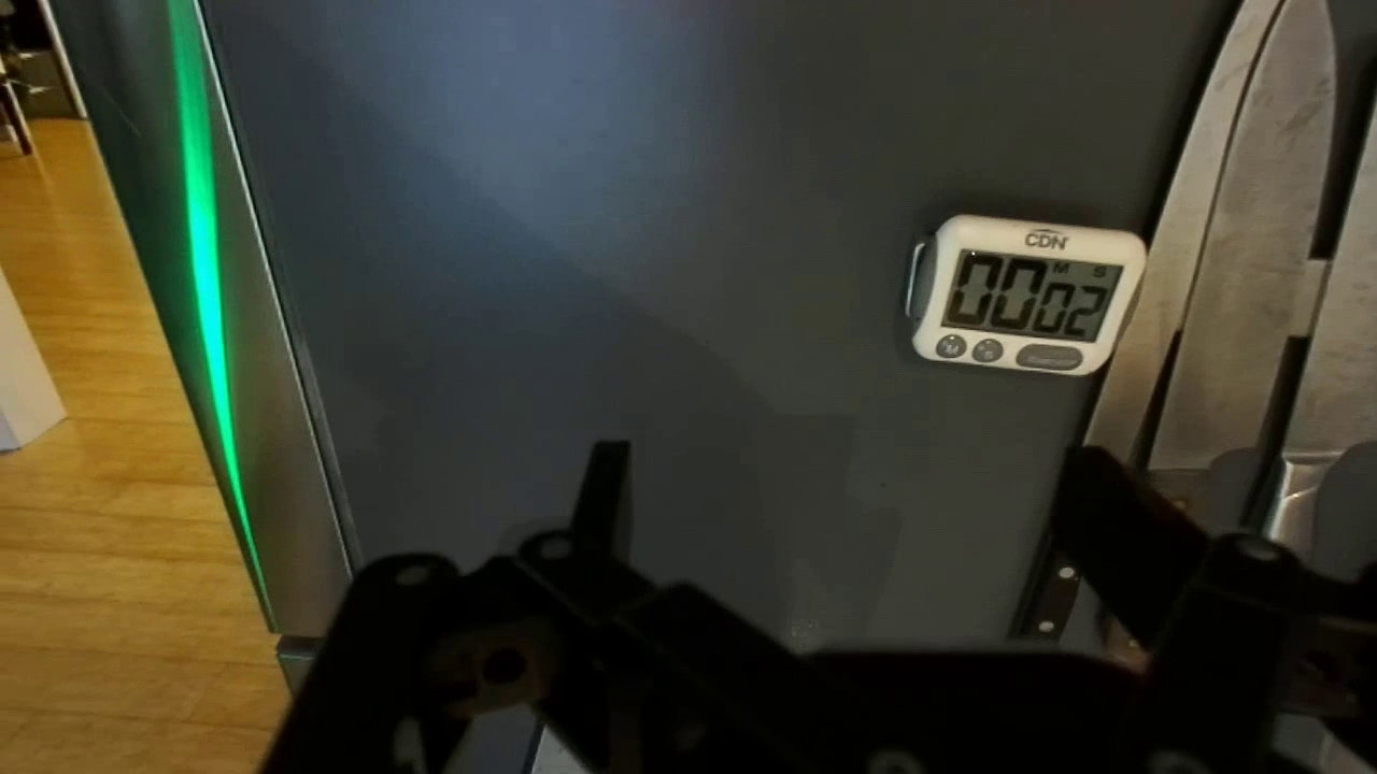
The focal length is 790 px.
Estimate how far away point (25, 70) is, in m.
3.461
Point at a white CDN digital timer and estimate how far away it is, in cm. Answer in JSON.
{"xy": [1020, 286], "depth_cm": 31.2}
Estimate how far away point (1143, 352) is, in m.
0.337
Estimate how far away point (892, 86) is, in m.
0.303
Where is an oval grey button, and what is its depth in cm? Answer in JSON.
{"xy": [1039, 356], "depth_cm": 32.5}
